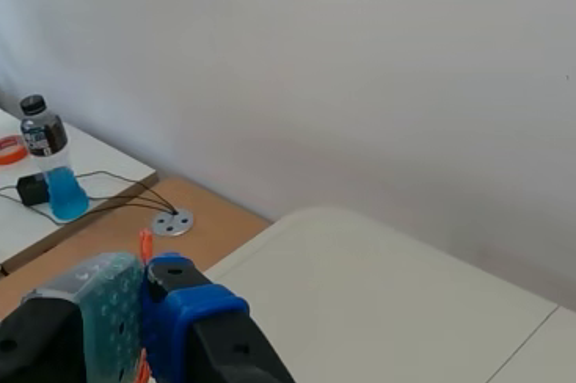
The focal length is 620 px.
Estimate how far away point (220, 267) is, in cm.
62.2
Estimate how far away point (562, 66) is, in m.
0.541
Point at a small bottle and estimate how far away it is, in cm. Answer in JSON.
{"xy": [44, 132], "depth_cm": 99.9}
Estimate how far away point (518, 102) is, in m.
0.589
